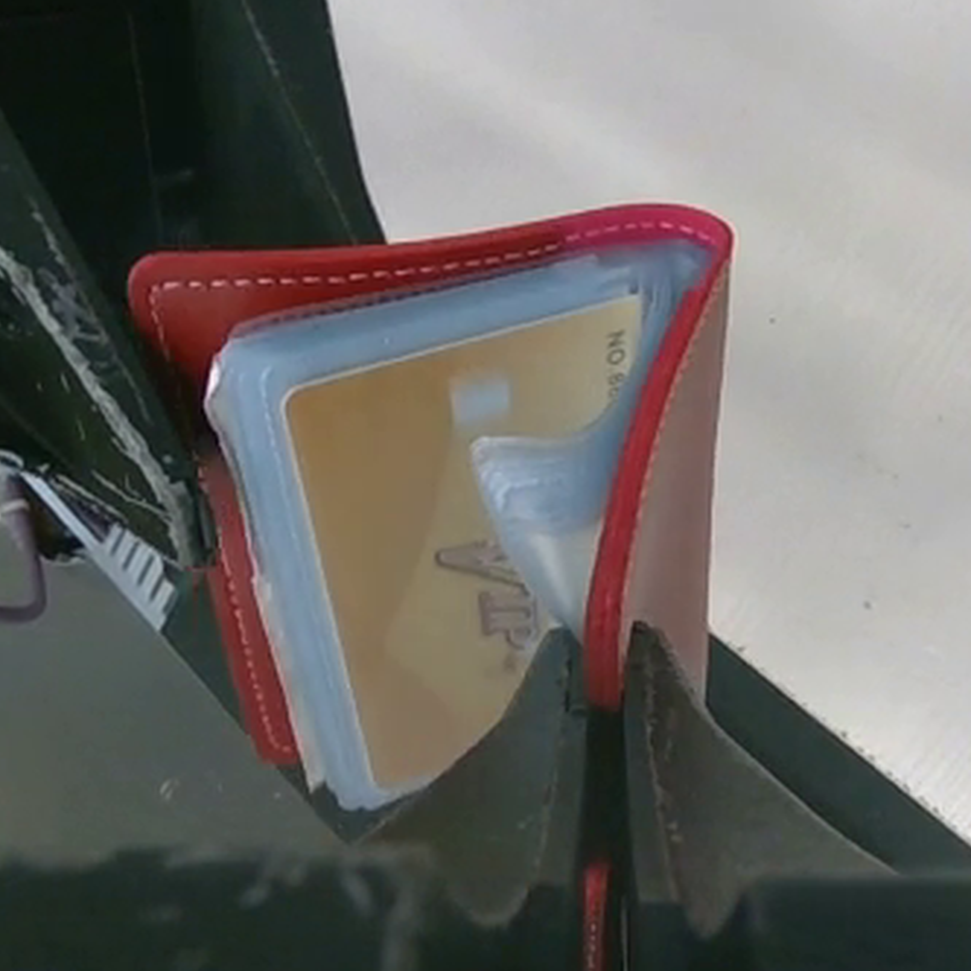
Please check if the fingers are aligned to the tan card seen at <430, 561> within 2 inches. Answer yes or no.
yes
